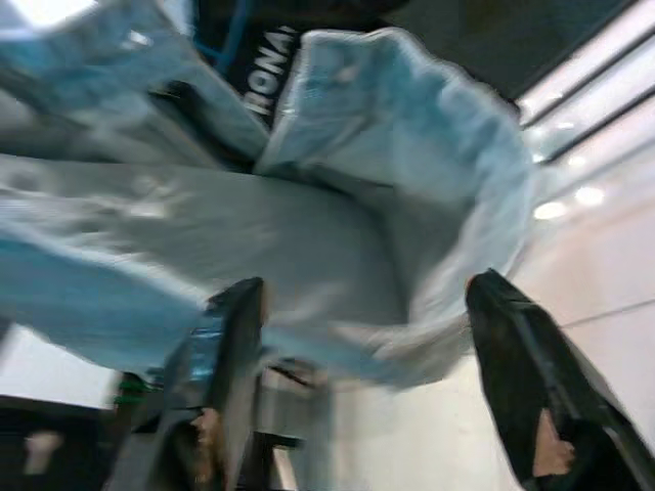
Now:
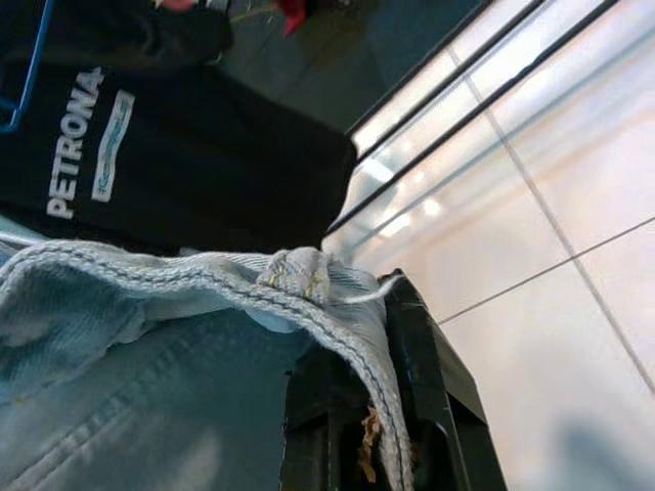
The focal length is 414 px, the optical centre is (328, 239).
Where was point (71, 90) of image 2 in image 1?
[258, 47]
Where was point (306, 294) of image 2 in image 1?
moved
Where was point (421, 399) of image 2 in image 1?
on the gripper
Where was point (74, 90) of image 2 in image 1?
[261, 47]
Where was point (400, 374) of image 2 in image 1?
on the gripper
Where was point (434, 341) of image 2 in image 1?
on the gripper
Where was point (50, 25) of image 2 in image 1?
out of view
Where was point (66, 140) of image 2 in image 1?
[252, 93]
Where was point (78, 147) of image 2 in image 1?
[261, 100]
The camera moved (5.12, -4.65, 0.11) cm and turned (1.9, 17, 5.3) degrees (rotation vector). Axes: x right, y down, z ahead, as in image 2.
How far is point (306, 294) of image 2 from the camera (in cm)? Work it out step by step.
Same point in image 1: it moved, so can't triangulate
Estimated depth ≈ 7.3 cm
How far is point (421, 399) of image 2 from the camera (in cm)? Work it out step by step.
Same point in image 1: it moves with the camera, so can't triangulate
Estimated depth ≈ 6.3 cm
